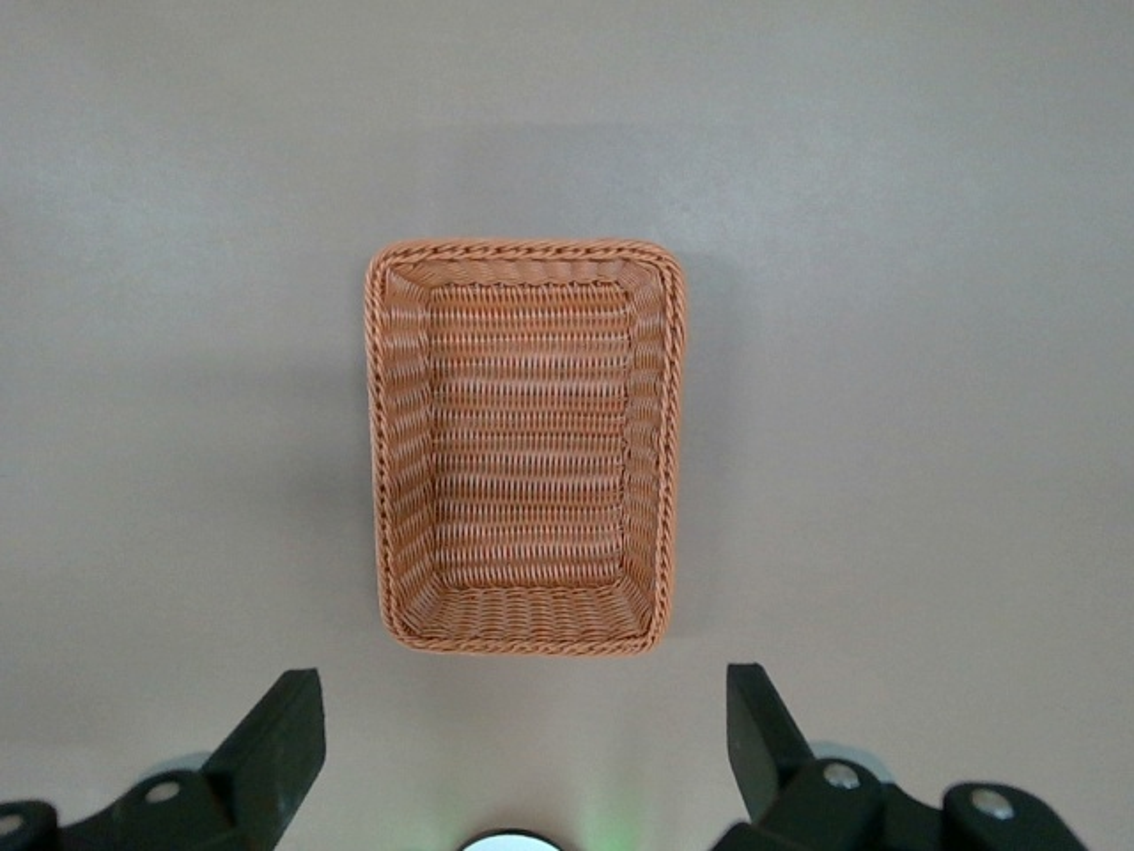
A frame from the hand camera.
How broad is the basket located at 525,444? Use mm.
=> 242mm
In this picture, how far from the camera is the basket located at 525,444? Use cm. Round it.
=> 60cm
